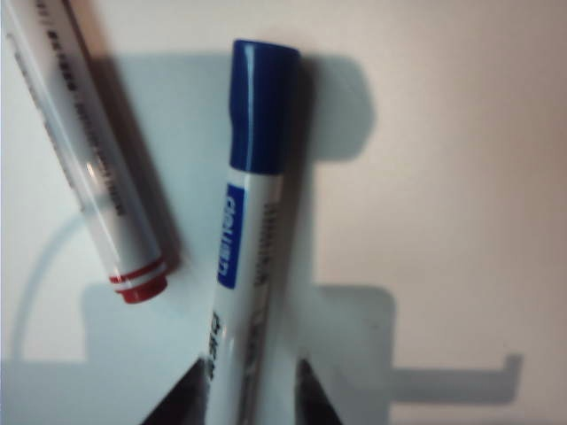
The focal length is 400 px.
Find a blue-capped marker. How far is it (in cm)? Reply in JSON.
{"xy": [264, 66], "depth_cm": 9.7}
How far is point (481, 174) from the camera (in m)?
0.114
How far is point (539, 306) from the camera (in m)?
0.125
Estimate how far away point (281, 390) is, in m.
0.138
